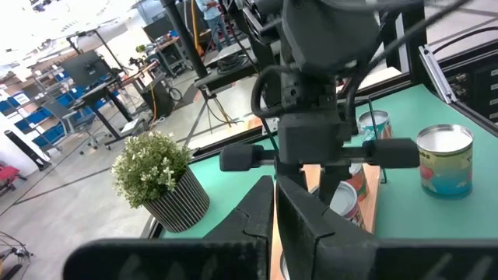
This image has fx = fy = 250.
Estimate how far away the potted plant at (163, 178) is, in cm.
56.1
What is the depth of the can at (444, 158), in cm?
38.0
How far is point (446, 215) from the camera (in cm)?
36.7
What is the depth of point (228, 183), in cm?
66.6
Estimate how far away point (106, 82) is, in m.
3.904
